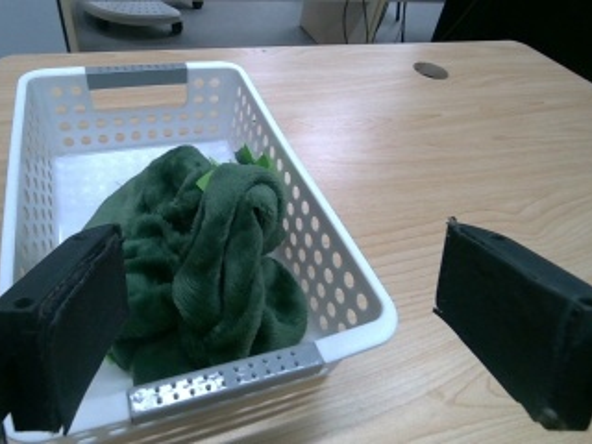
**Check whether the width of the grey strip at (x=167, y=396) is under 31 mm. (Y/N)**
Y

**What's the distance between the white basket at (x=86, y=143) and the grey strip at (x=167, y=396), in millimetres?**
256 mm

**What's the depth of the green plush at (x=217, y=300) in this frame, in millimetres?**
193 mm

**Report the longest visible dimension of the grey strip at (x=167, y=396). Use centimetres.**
7.9 cm

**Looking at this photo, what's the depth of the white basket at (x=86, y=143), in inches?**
13.5 in

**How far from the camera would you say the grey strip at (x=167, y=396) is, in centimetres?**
15.4 cm

